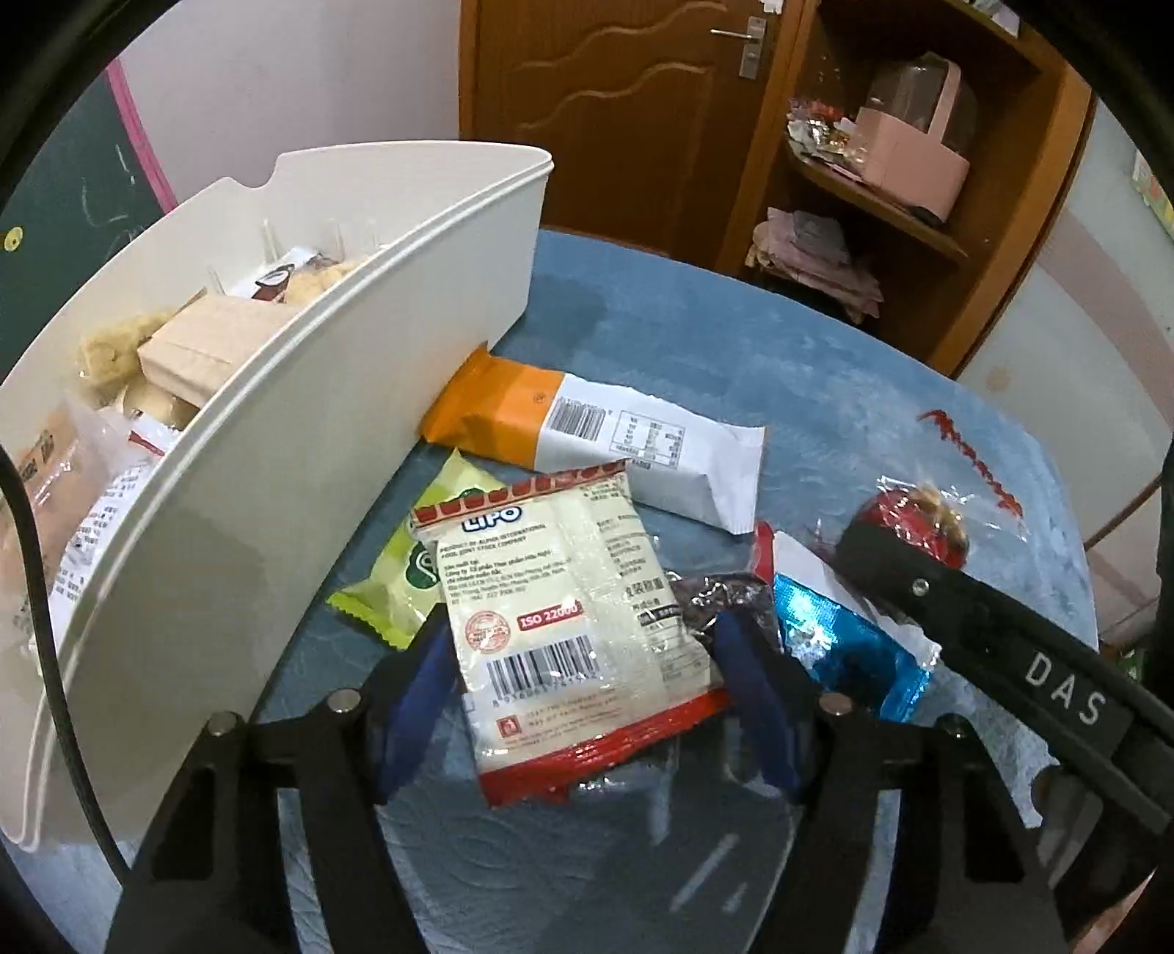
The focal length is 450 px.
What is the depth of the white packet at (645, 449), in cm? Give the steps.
Real span ≈ 8.2 cm
Edges: (545, 419), (757, 483)
Span in pixels = sqrt((757 - 545)^2 + (483 - 419)^2) = 221 px
Distance from the camera = focal length * real span / span in pixels = 450 * 8.2 / 221 = 16.7 cm
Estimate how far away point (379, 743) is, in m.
0.06
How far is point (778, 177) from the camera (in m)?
0.87
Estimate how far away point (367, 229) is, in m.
0.22
